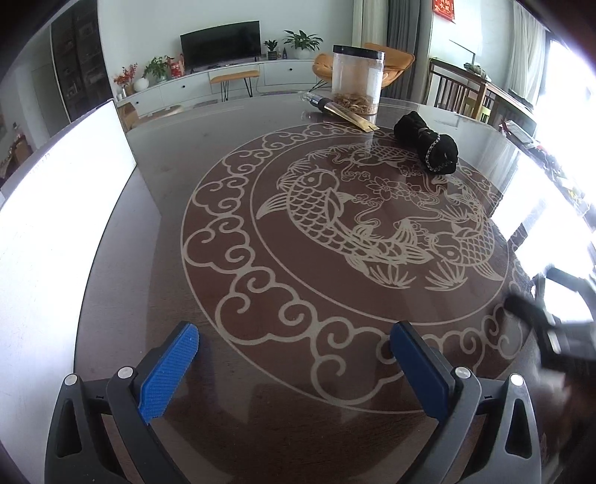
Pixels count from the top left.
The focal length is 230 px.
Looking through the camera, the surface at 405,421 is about 8 cm away.
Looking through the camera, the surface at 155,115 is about 180 cm away.
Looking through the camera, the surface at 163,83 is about 166 cm away.
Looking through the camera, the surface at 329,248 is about 14 cm away.
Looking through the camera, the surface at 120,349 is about 10 cm away.
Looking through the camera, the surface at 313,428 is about 8 cm away.
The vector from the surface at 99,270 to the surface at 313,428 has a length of 19 cm.
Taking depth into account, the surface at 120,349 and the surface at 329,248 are 15 cm apart.
